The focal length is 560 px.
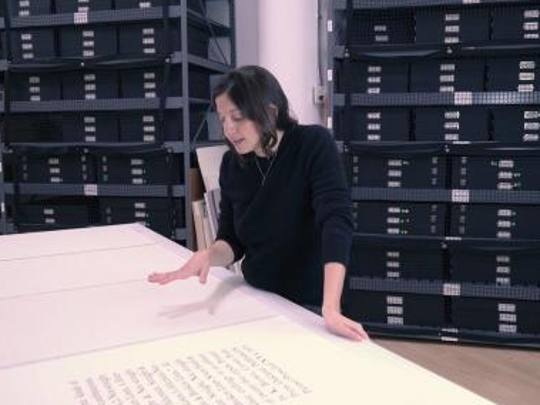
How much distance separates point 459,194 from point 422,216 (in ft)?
0.72

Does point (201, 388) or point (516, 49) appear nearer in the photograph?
point (201, 388)

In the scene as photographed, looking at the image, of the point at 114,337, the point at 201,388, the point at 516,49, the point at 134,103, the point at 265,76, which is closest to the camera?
the point at 201,388

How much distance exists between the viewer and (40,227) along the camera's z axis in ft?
11.3

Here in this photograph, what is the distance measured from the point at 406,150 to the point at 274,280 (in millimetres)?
1552

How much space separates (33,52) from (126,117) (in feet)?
2.27

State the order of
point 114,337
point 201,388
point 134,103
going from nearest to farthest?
1. point 201,388
2. point 114,337
3. point 134,103

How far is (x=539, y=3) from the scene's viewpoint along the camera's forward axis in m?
2.60

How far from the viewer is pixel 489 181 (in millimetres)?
2743

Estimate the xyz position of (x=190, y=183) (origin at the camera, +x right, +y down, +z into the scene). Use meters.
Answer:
(-0.45, -0.11, 3.19)

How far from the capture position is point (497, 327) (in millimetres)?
2820

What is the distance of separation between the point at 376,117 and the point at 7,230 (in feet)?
7.72

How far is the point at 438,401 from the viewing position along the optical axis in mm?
736

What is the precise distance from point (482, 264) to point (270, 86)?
6.19ft

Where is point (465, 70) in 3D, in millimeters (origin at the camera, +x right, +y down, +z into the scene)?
(977, -659, 2733)

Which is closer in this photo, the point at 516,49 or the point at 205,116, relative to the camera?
the point at 516,49

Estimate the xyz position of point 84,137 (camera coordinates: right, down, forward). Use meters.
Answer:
(-1.08, -0.38, 3.35)

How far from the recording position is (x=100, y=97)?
3283 millimetres

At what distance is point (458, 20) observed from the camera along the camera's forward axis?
2.71m

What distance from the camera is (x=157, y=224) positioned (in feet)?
10.7

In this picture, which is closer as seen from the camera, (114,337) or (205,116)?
(114,337)

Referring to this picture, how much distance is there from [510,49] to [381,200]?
97cm

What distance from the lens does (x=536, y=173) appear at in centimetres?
267
